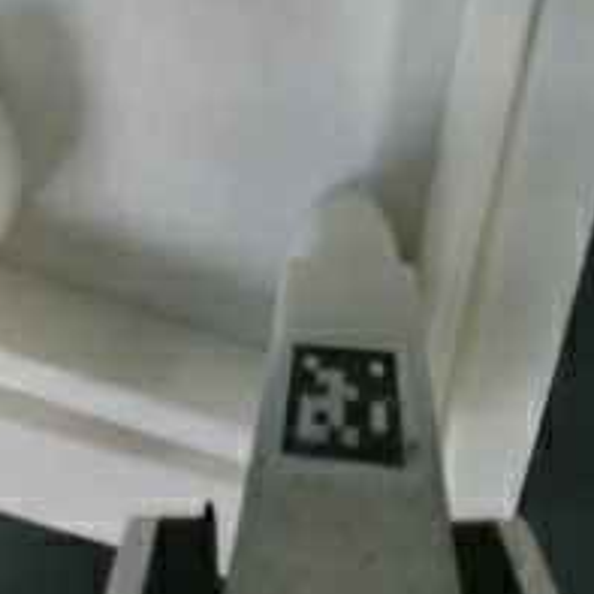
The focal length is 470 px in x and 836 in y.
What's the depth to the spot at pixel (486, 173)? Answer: 10.8 cm
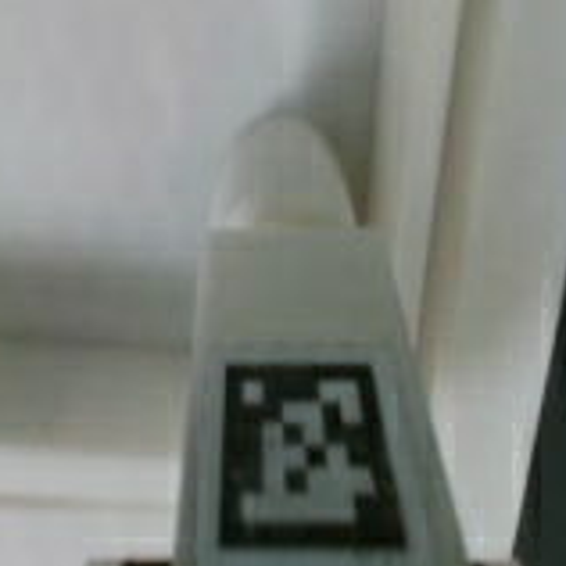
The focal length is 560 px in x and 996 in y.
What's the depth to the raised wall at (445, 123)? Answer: 10.2 cm
